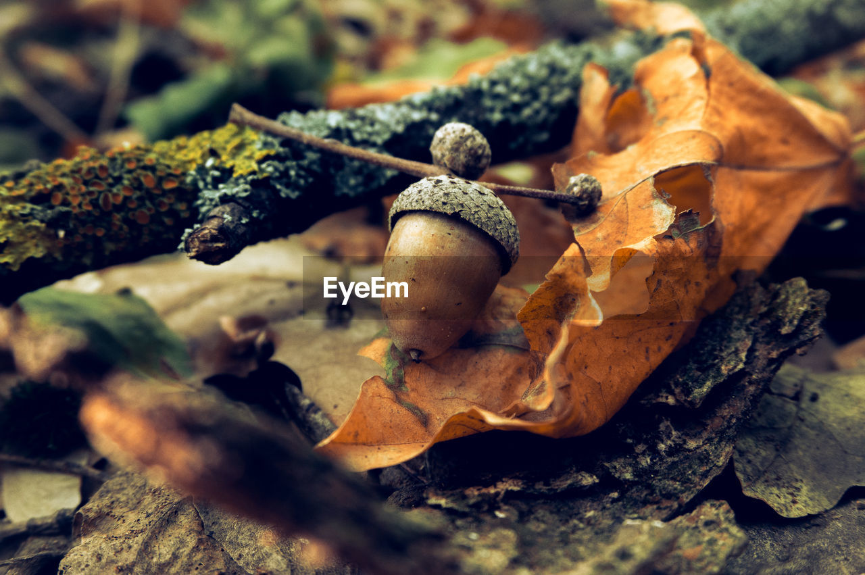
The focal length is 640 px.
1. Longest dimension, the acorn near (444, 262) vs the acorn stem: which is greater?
The acorn stem.
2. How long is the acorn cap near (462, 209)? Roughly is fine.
2 cm.
